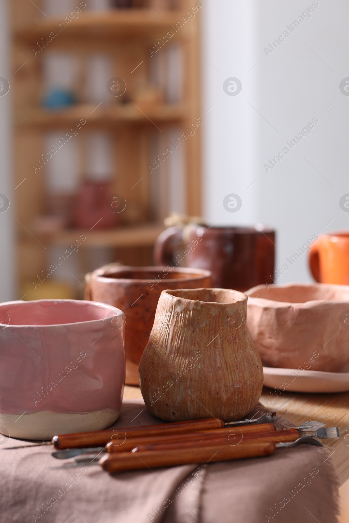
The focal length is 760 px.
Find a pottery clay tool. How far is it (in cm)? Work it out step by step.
Position in the image: (204, 438)
Endpoints: (52, 454), (336, 427)
Apparent size = √((336 - 52)² + (454 - 427)²) = 285 px
Actual size ≈ 19.8 cm
Distance from the camera = focal length × actual size / apparent size = 760 × 19.8 / 285 = 52.8 cm
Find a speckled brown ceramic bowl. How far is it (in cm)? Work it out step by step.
Position in the image: (138, 300)
Endpoints: (126, 383), (164, 266)
Apparent size = √((164 - 126)² + (383 - 266)²) = 123 px
Actual size ≈ 10.7 cm
Distance from the camera = focal length × actual size / apparent size = 760 × 10.7 / 123 = 66.1 cm
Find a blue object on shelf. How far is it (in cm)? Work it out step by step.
Position in the image: (58, 98)
Endpoints: (43, 101), (74, 96)
Apparent size = √((74 - 43)² + (101 - 96)²) = 31 px
Actual size ≈ 7.7 cm
Distance from the camera = focal length × actual size / apparent size = 760 × 7.7 / 31 = 188.8 cm
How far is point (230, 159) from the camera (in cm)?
188.4
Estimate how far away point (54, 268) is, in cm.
209.9
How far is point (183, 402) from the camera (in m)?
0.555
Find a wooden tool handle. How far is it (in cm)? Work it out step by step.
Position in the image: (182, 457)
Endpoints: (99, 463), (273, 447)
Apparent size = √((273 - 99)² + (463 - 447)²) = 175 px
Actual size ≈ 11.8 cm
Distance from the camera = focal length × actual size / apparent size = 760 × 11.8 / 175 = 51.2 cm
